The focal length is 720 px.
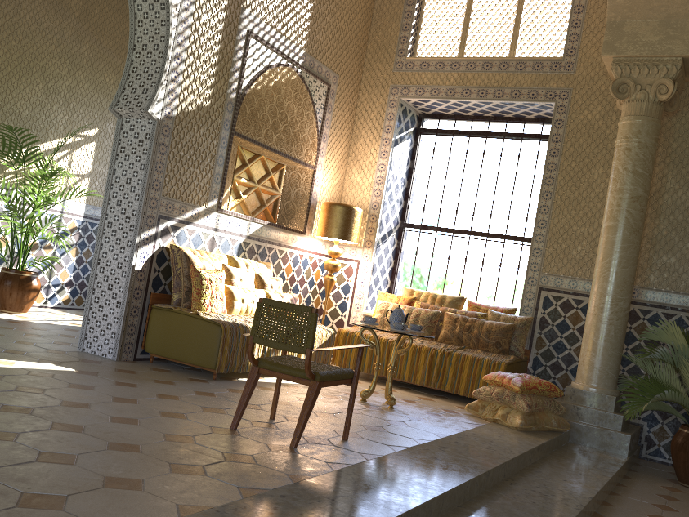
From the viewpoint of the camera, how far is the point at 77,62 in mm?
14186

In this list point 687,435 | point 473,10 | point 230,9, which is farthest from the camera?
point 473,10

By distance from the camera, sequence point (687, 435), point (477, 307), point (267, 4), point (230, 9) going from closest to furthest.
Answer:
point (687, 435), point (230, 9), point (267, 4), point (477, 307)

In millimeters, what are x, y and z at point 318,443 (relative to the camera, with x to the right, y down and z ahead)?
(-234, 1658, 6414)

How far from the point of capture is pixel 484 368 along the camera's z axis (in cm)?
1062

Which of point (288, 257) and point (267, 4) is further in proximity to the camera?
point (288, 257)

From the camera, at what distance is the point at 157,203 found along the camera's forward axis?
942 cm

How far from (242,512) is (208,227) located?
6.56 m

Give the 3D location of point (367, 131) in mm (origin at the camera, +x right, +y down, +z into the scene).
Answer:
(424, -2345, 13502)

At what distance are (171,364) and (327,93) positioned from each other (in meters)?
5.65

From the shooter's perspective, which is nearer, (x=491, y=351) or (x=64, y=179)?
(x=491, y=351)

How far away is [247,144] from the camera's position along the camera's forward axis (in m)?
11.1

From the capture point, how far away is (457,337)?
11.4 meters

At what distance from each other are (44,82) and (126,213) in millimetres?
5801

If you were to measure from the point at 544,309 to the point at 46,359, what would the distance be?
24.4 feet

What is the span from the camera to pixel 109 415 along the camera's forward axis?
20.2ft

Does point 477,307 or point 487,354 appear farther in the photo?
point 477,307

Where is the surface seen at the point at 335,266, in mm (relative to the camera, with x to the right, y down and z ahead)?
(-156, 144, 12506)

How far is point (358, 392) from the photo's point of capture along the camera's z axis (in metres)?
10.0

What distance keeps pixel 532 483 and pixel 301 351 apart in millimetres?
2806

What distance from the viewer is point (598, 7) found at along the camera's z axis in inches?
464

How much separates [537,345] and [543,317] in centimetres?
47

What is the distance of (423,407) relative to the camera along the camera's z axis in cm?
967
